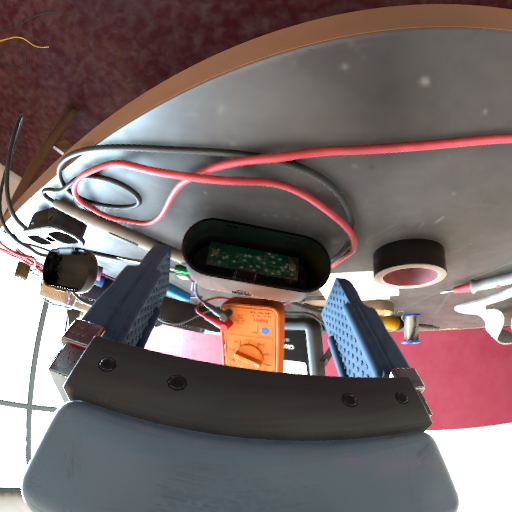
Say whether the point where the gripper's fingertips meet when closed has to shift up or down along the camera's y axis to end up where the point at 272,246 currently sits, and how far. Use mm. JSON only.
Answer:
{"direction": "up", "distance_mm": 22}

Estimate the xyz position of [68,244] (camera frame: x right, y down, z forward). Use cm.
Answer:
(-14.0, -0.9, 16.5)

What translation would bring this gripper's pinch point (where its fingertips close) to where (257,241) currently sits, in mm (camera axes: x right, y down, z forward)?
(4, -24, 9)

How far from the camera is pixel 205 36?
619 millimetres

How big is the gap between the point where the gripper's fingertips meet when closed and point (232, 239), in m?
0.030

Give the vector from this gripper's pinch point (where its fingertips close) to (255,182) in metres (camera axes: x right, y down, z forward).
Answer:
(0.003, -0.044, -0.052)

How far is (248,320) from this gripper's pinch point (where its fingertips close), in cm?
14.8

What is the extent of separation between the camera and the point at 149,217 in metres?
0.153

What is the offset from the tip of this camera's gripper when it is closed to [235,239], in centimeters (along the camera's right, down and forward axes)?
(-1.0, -2.6, 1.0)

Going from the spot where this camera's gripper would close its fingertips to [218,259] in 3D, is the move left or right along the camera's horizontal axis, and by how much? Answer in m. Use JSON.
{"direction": "left", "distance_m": 0.020}

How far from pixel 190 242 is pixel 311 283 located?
8.0 centimetres

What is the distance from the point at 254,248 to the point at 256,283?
0.042m

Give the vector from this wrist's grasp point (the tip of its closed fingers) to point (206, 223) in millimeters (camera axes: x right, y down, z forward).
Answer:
(-25, -34, -8)

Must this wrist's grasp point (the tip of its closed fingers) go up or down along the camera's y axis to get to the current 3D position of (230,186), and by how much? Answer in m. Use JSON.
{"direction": "up", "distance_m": 0.046}

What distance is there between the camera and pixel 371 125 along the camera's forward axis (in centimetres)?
7.1

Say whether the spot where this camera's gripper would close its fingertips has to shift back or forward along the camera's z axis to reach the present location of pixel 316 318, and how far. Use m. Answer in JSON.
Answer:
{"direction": "forward", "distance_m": 0.203}

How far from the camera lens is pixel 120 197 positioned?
0.439ft

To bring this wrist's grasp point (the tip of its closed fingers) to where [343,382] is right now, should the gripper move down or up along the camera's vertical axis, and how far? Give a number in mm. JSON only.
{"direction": "down", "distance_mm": 19}

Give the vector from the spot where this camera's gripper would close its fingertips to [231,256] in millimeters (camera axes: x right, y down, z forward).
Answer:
(-12, -15, 7)

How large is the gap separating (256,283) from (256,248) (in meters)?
0.042
